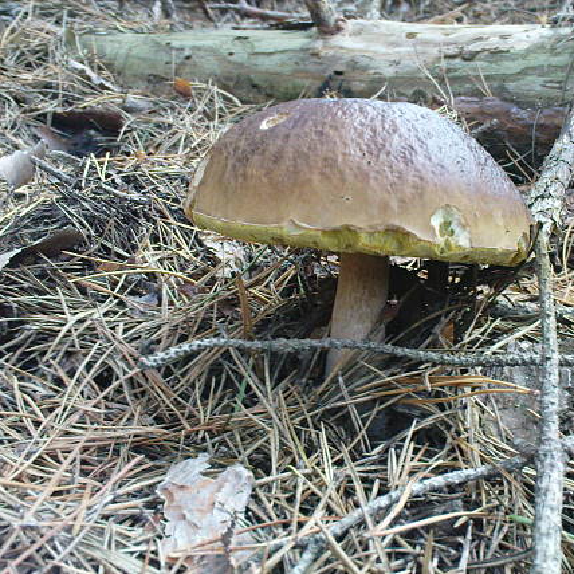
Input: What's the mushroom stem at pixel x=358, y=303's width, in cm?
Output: 2.2 centimeters.
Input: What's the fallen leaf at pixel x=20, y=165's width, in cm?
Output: 2.1 centimeters.
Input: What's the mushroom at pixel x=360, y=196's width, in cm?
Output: 12.8 centimeters.
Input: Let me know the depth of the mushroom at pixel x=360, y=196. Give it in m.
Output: 0.305 meters.
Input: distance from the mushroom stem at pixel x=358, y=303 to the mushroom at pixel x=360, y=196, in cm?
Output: 7.7 centimeters.
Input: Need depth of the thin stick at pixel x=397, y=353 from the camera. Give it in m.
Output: 0.344 meters.
